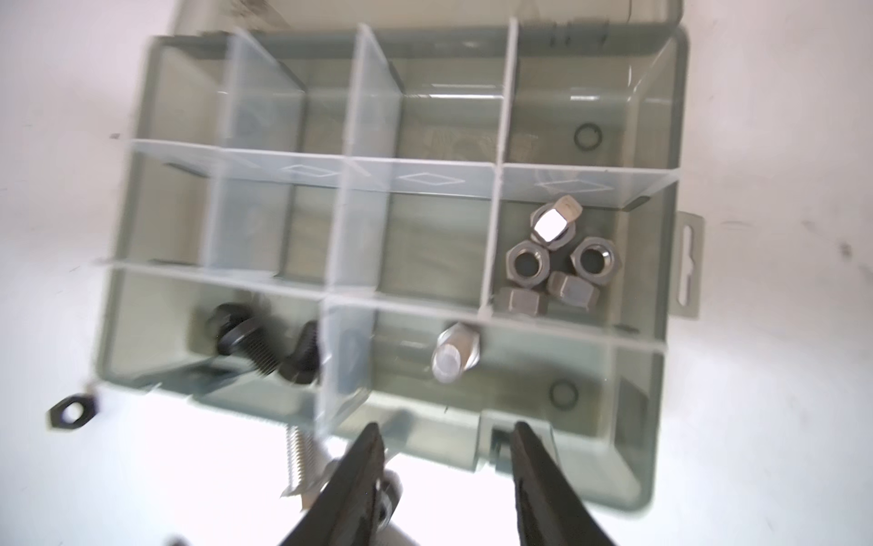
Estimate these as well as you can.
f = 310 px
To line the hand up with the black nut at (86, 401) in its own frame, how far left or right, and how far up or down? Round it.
27cm to the left; 10cm down.

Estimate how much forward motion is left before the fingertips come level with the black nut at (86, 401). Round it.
10cm.

